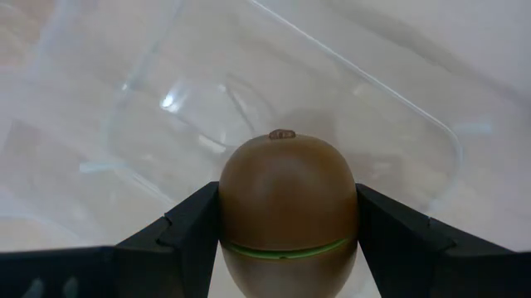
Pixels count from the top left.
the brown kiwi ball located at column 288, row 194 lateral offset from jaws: left 0.3 centimetres
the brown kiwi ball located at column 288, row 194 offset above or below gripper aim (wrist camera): up 1.3 centimetres
